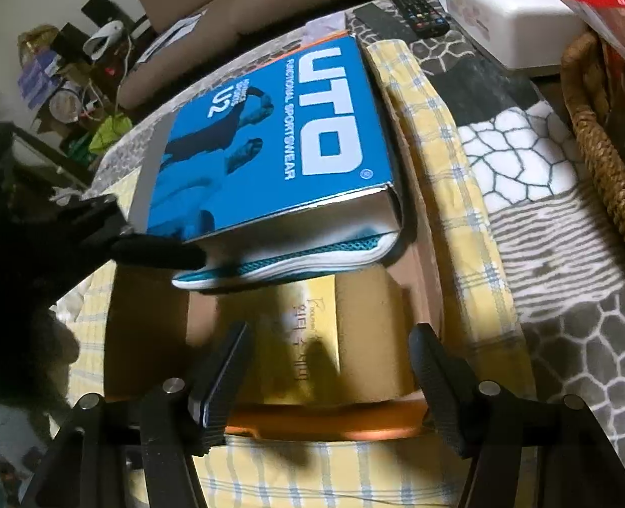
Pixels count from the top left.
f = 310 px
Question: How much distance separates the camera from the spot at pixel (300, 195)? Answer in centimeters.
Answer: 17 centimeters

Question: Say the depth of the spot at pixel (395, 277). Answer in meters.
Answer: 0.22 meters

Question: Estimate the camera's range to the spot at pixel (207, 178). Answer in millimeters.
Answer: 210 millimeters

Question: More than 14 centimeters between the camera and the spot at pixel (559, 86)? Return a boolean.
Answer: true

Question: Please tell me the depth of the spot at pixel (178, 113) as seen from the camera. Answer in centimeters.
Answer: 28 centimeters

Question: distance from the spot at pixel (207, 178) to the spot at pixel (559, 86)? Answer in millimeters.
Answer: 355 millimeters

